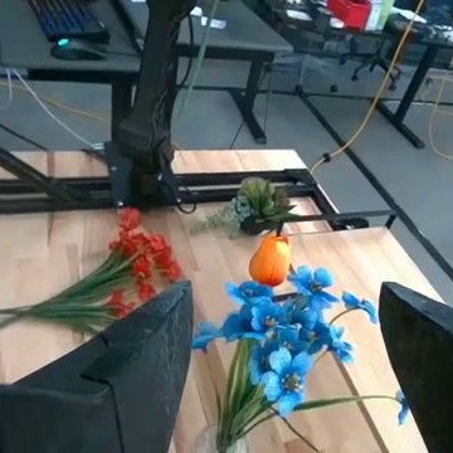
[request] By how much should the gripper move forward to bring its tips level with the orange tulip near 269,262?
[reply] 198 millimeters
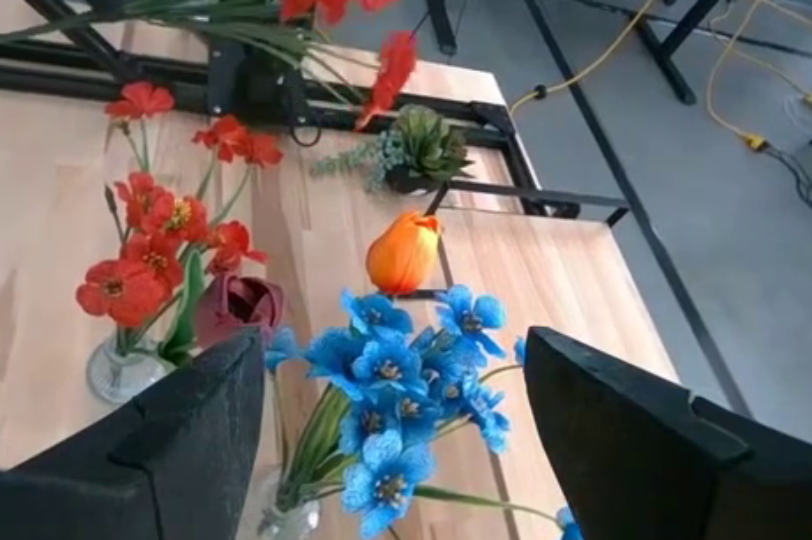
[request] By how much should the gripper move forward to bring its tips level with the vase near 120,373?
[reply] 248 millimeters
